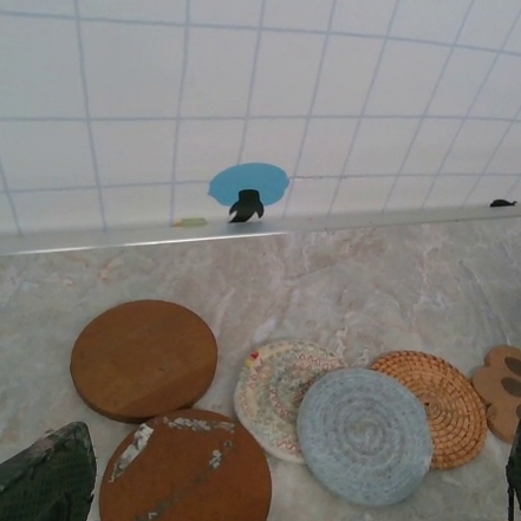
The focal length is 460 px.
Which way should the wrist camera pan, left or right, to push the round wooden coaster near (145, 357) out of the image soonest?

Right

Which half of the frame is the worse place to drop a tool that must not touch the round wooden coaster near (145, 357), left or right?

Left

